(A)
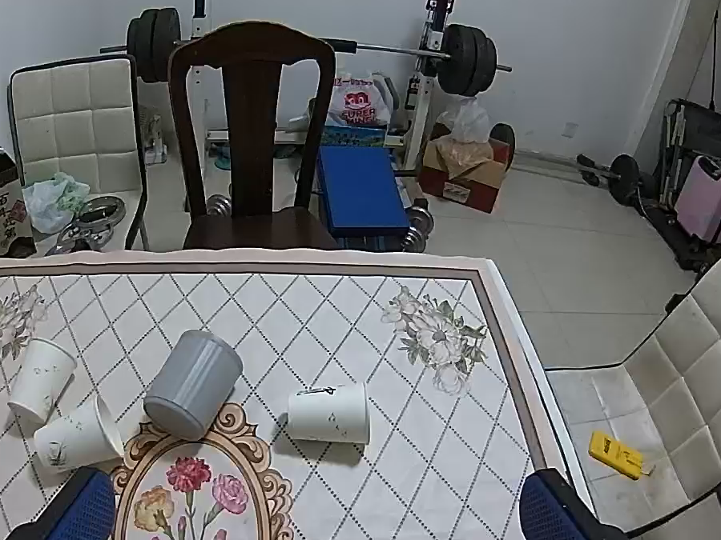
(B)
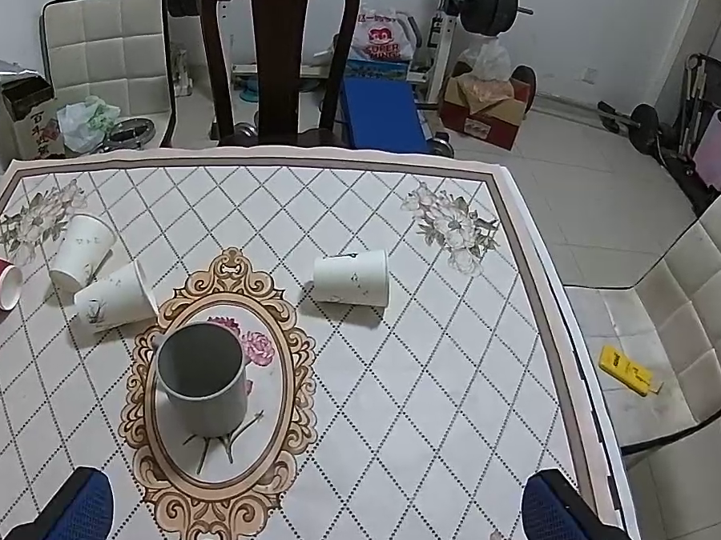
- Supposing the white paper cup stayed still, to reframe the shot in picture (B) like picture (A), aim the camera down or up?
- up
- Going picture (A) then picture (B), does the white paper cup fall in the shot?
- no
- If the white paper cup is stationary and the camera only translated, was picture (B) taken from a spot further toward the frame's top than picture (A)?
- no
